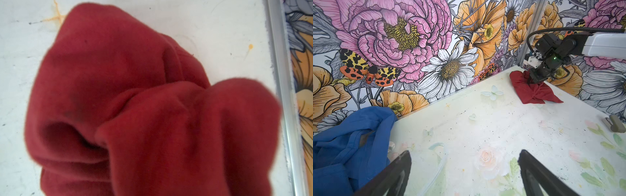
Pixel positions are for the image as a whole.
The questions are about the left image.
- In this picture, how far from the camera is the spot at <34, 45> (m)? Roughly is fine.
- About 0.11 meters.
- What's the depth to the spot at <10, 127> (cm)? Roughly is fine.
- About 11 centimeters.
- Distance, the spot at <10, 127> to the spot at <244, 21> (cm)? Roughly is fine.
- About 26 centimeters.
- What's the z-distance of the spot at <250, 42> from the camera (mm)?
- About 137 millimeters.
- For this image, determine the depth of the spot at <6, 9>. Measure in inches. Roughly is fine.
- About 4 inches.
